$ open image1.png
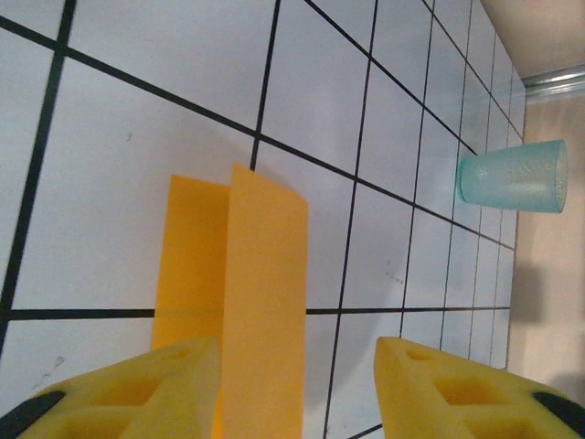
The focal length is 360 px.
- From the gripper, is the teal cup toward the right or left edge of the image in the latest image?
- Right
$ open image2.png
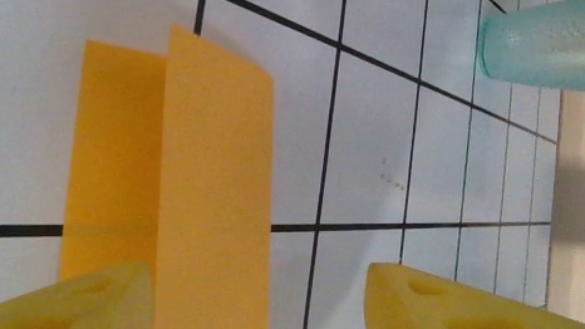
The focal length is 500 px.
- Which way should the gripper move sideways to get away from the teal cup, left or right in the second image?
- Left
